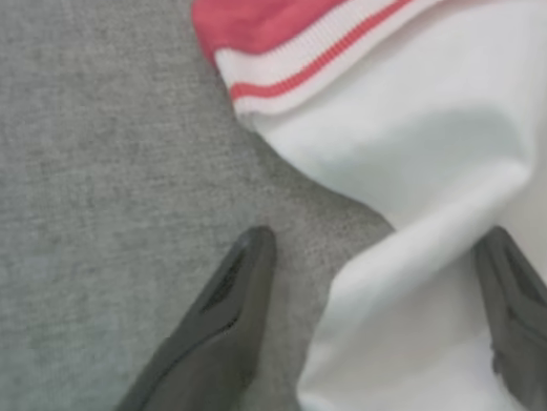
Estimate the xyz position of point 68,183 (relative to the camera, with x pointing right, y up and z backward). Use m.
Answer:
(-0.035, 0.004, -0.097)

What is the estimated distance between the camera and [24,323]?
0.085 m

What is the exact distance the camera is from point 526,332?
0.236ft

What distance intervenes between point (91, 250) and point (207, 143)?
2.9 centimetres

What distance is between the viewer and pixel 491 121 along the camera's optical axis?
91 millimetres

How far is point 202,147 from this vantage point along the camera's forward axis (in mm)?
103

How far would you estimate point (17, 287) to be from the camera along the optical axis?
0.088 meters

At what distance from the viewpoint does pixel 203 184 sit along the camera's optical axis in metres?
0.100

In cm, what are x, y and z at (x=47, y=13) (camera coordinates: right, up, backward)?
(-4.7, 4.0, -11.6)

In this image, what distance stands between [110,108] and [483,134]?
7.2cm

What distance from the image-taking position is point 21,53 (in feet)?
0.362

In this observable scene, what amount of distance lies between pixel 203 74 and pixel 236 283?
0.047 metres

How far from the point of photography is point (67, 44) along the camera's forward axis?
112 mm

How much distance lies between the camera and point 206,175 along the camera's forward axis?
3.97 inches

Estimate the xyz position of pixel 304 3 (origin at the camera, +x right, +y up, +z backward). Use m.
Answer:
(0.007, 0.045, -0.114)
